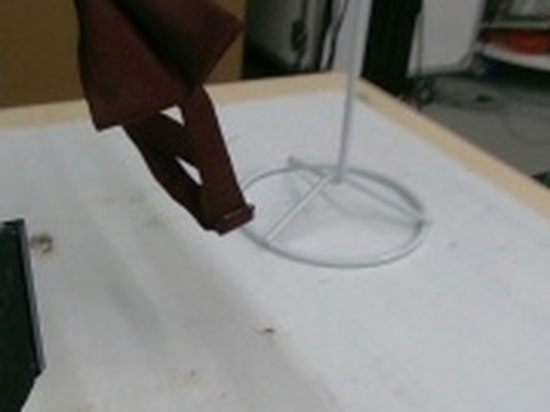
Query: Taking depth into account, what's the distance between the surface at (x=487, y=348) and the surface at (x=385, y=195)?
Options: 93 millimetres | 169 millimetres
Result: 169 millimetres
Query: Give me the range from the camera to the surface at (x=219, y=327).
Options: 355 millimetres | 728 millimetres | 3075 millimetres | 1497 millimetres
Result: 355 millimetres
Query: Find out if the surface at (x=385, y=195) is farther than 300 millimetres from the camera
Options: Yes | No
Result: Yes
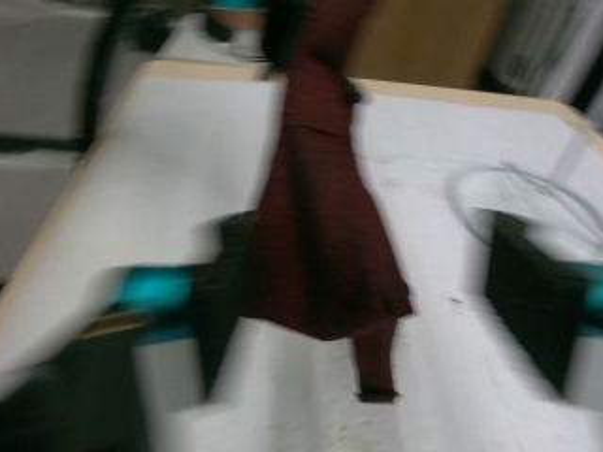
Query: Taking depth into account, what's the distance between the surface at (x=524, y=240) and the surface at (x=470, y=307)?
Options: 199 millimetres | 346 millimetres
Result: 199 millimetres
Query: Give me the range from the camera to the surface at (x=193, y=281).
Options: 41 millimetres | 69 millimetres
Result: 69 millimetres
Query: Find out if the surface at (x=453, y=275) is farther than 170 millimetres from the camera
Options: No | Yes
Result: Yes
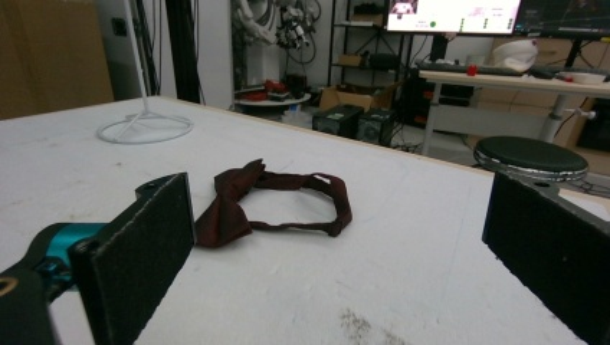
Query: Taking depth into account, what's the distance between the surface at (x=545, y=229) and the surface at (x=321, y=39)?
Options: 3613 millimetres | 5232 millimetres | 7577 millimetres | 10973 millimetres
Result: 3613 millimetres
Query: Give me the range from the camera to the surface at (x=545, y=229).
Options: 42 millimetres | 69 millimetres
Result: 69 millimetres
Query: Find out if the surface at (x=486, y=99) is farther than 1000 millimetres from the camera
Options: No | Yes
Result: Yes
